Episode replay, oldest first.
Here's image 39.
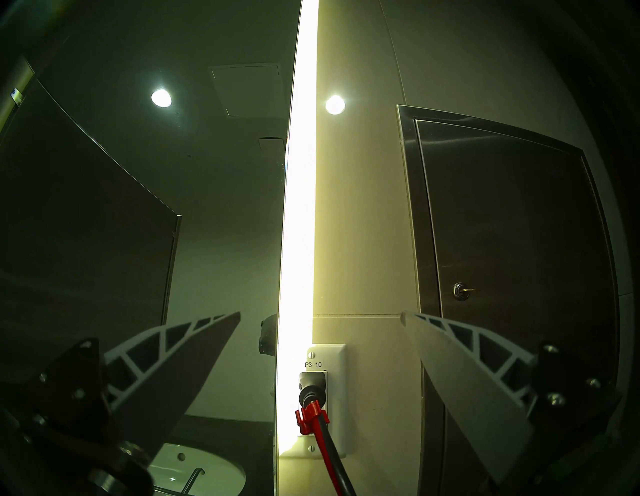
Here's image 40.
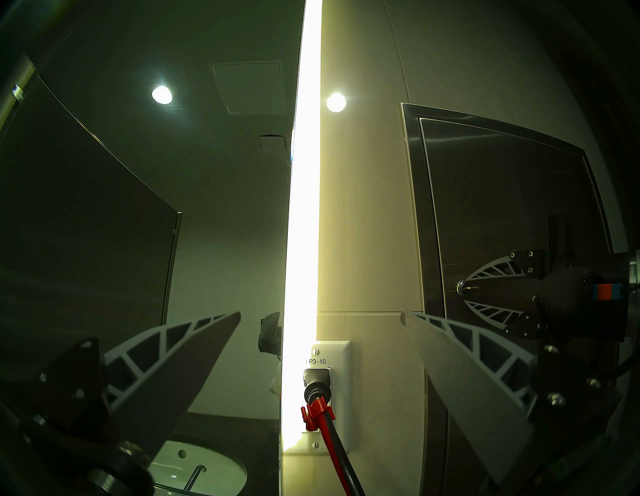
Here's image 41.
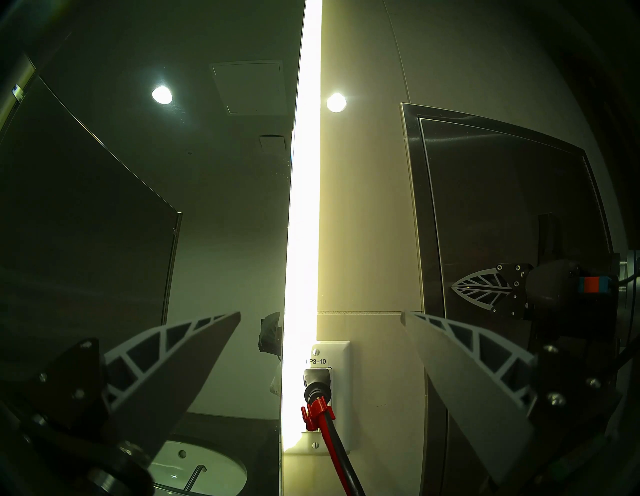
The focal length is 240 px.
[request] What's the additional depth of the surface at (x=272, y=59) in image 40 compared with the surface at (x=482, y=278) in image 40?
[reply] 1216 mm
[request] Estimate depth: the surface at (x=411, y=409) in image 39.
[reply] 245 mm
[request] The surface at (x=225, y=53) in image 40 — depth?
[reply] 1465 mm
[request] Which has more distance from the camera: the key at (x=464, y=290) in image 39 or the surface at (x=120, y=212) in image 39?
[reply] the surface at (x=120, y=212) in image 39
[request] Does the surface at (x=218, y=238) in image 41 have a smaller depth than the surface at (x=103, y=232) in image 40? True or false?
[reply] false
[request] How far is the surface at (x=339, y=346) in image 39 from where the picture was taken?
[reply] 255 mm
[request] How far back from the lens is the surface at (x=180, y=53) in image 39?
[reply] 1416 mm
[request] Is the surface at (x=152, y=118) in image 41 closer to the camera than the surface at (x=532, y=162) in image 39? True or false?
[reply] false
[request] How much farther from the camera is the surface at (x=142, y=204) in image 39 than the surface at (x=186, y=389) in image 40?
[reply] 984 mm
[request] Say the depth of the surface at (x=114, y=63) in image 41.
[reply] 1345 mm
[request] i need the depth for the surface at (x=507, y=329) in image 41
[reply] 268 mm
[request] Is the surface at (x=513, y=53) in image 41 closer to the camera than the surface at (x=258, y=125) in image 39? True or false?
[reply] true
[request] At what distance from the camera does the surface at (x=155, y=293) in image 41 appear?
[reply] 1177 mm
